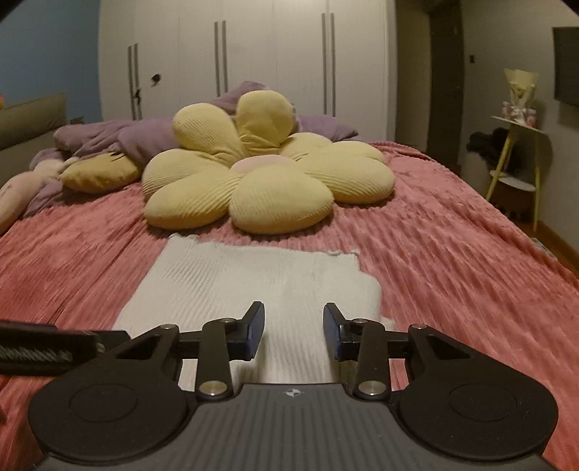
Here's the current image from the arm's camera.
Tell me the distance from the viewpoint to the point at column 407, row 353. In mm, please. 85 millimetres
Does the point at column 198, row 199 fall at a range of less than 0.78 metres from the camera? yes
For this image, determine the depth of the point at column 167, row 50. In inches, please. 65.3 inches
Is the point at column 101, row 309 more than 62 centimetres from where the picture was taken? no
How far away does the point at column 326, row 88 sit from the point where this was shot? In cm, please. 184.9 centimetres
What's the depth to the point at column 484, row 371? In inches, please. 2.1 inches
